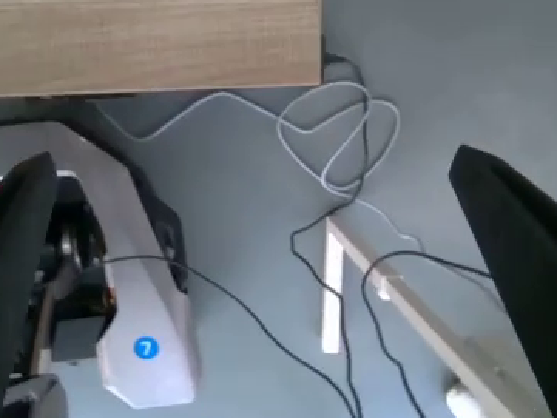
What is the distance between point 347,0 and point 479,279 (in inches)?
28.74

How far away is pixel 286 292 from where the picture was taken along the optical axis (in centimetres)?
120.8

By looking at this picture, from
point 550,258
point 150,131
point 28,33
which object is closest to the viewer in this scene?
point 550,258

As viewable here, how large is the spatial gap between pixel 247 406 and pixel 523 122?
37.20 inches

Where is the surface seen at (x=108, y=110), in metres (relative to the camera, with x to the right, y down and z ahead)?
(-0.367, -0.215, 1.043)

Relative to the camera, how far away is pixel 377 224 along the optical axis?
3.972ft

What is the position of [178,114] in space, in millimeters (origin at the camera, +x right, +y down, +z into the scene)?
(-219, -206, 1071)

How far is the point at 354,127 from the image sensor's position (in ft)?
3.75

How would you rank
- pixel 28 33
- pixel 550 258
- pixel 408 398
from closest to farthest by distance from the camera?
pixel 550 258
pixel 28 33
pixel 408 398

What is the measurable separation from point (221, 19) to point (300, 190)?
0.81m

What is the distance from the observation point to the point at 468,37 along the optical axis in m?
1.16

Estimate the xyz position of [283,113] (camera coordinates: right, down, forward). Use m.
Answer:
(0.007, -0.212, 1.111)

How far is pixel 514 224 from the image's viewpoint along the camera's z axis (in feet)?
0.33

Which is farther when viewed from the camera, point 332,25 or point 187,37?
point 332,25

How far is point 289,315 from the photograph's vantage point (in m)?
1.22

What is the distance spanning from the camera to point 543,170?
126.8 cm

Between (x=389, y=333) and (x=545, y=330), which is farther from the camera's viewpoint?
(x=389, y=333)

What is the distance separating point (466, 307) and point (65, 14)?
120.1cm

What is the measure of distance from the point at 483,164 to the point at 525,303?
0.03 m

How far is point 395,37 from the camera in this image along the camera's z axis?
112.9cm

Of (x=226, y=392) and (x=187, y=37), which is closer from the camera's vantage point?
(x=187, y=37)

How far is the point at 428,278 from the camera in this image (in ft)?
4.16

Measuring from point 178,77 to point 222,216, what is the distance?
31.15 inches
